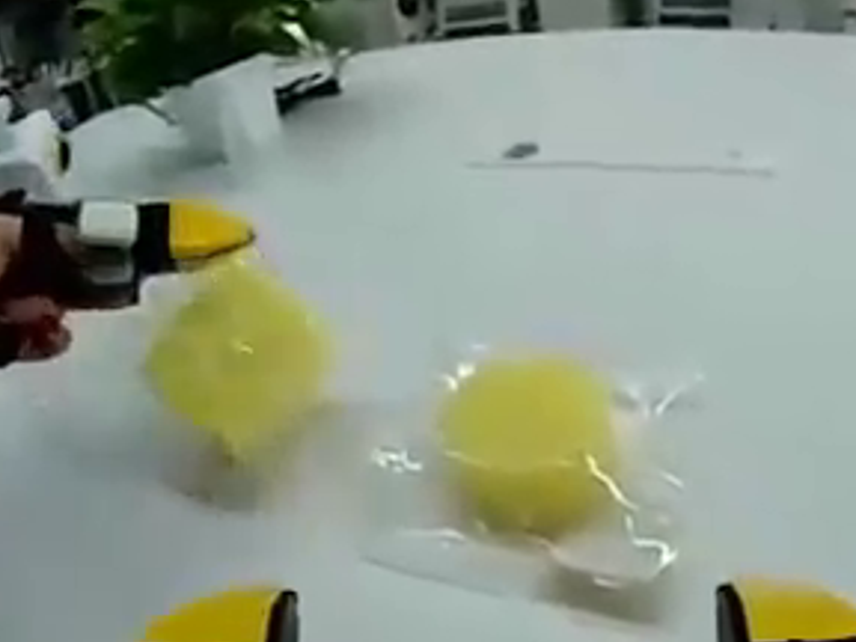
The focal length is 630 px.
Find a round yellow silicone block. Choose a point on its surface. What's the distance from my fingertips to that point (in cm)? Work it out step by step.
Where the fingertips would meet: at (558, 575), depth ≈ 12.8 cm
Round yellow silicone block: at (524, 426), depth ≈ 26.9 cm
Ahead = object depth − fingertip depth = 26.9 − 12.8 = 14.1 cm
Right of the fingertips ≈ -0.3 cm
Down from the fingertips ≈ -0.9 cm
Total distance = √(ahead² + right² + down²) = √(14.1² + (-0.3)² + (-0.9)²) = 14.1 cm
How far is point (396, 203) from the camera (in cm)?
57.2
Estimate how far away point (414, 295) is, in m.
0.440
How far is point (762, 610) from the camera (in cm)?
8.6
